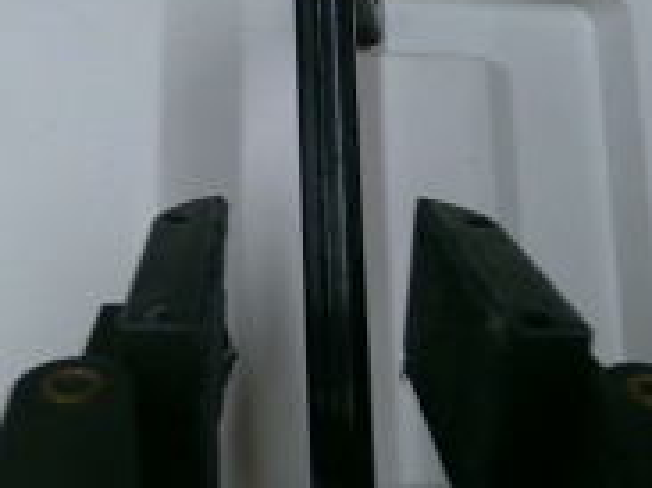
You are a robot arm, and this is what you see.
Prompt: what depth is point (279, 304) at
Report lengths in cm.
Response: Approximately 11.7 cm.

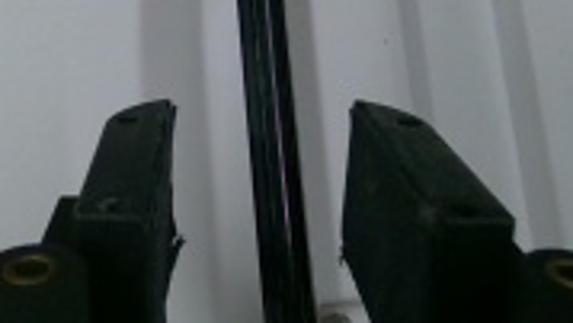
Prompt: what depth is point (219, 100) at
Report lengths in cm.
Response: Approximately 16.0 cm.

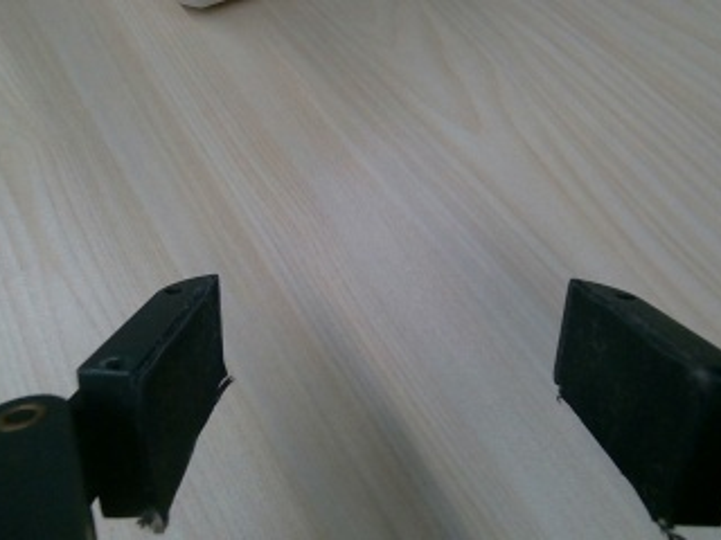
Prompt: what depth is point (645, 336) at
Report lengths in cm.
Response: Approximately 7.6 cm.

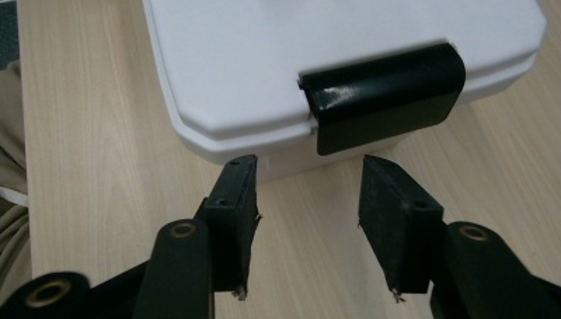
Prompt: what depth is point (532, 93) at
Report lengths in cm.
Response: Approximately 29.7 cm.

